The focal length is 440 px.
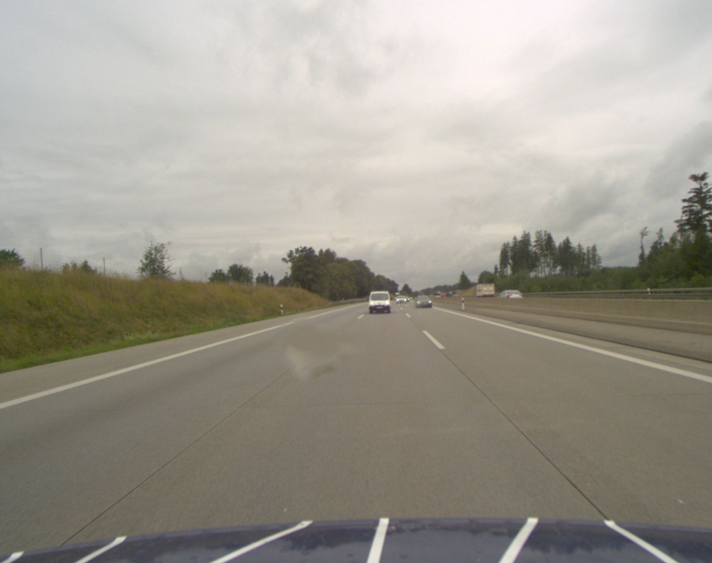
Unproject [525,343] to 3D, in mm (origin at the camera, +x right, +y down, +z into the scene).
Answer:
(5300, 1935, 13259)

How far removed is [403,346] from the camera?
13576 millimetres

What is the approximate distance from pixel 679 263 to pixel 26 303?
83.4 m

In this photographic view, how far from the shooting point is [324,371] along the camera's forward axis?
956 cm

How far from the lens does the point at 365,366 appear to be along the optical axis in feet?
33.2

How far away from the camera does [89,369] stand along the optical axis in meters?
11.5

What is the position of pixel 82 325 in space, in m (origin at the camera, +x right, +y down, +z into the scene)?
(-11.95, 1.96, 20.16)

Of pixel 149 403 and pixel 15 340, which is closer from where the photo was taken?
pixel 149 403

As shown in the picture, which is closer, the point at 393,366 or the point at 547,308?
the point at 393,366

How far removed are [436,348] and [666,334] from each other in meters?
6.91

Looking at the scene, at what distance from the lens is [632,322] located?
14734 mm

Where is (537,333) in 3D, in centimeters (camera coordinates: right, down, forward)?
(672, 195, 1565)

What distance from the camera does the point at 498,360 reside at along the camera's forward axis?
10.1m

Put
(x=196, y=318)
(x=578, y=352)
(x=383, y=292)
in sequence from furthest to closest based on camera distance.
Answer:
(x=383, y=292) > (x=196, y=318) > (x=578, y=352)

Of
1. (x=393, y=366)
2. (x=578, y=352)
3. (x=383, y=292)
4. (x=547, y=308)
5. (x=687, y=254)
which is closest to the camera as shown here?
(x=393, y=366)

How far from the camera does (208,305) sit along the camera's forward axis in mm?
35652

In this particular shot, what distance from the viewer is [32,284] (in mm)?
21157

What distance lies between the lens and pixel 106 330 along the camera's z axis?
2139cm

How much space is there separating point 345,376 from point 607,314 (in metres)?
12.6

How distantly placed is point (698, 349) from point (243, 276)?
161 feet

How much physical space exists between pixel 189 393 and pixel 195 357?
17.2ft

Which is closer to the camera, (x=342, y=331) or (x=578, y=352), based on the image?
(x=578, y=352)

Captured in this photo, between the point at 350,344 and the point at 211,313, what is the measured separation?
72.2 ft
